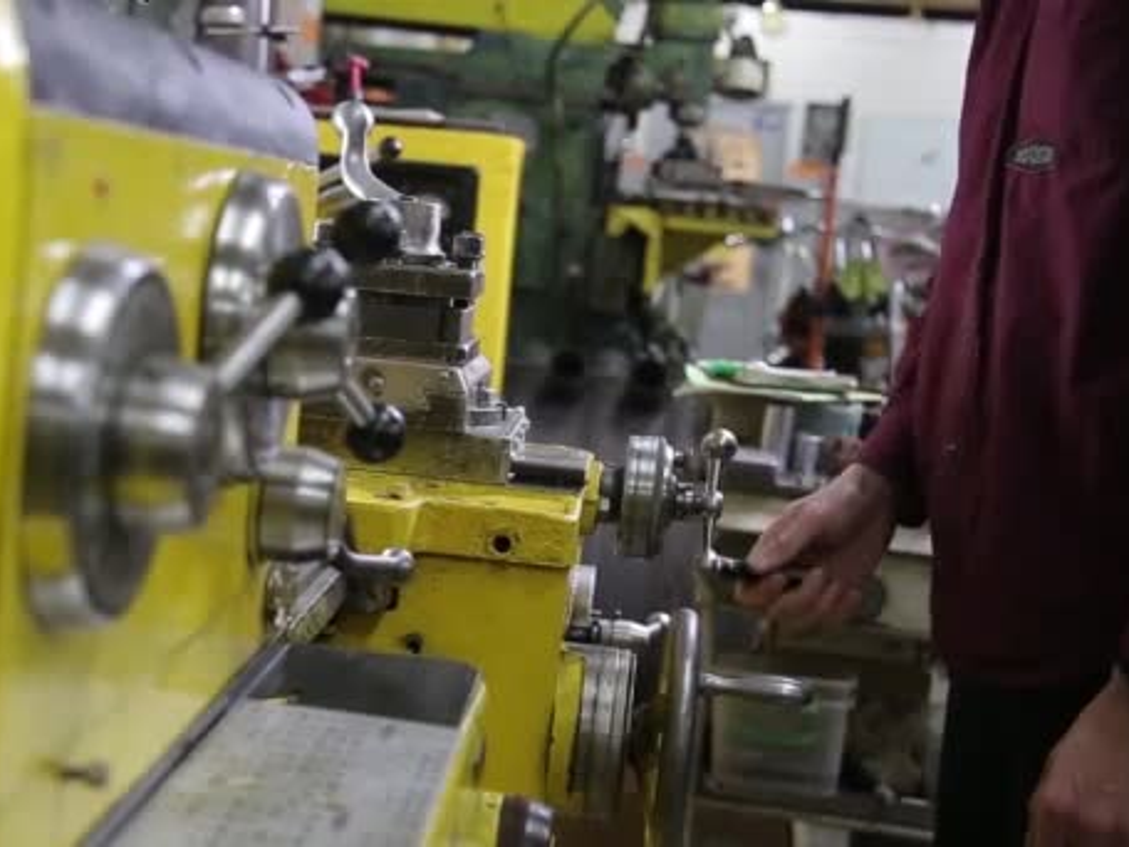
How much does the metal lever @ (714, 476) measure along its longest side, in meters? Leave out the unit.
0.09
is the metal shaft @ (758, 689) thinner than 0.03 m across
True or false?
True.
